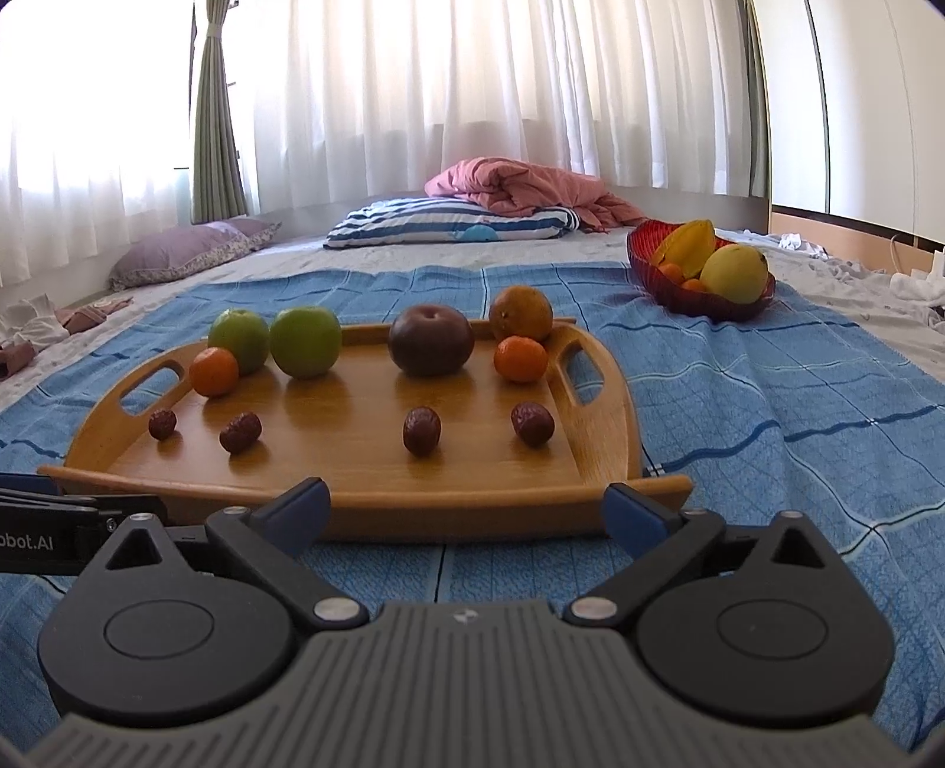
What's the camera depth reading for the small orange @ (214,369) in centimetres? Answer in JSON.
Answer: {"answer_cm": 29.5}
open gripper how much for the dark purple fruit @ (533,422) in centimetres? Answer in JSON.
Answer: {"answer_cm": 2.6}
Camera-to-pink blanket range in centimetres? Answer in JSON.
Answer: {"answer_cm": 111.2}
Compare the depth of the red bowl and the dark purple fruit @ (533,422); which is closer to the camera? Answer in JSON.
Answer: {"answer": "dark purple fruit"}
